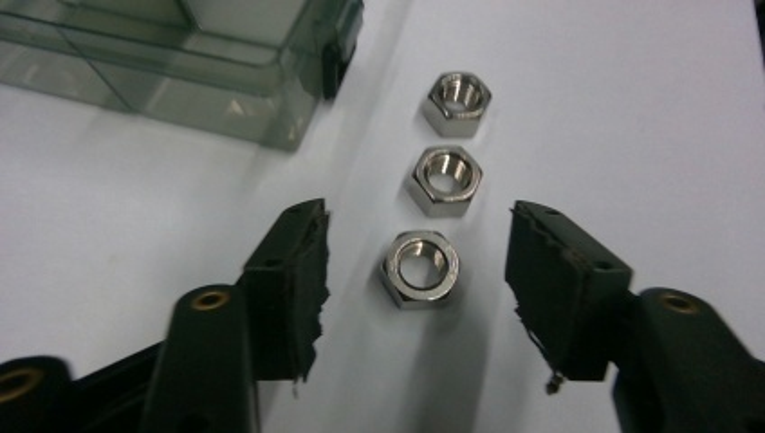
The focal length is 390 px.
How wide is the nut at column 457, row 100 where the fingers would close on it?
2.0 centimetres

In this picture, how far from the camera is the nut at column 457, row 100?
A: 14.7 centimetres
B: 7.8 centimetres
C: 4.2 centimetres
A

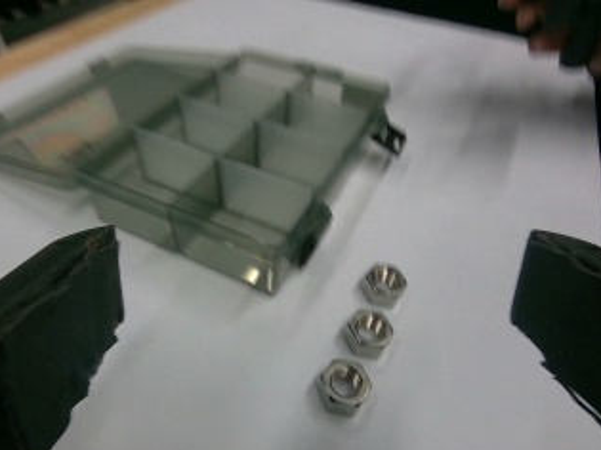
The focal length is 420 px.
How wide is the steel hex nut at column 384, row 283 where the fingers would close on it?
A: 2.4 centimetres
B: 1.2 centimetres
A

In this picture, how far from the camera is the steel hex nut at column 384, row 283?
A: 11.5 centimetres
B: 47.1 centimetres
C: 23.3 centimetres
C

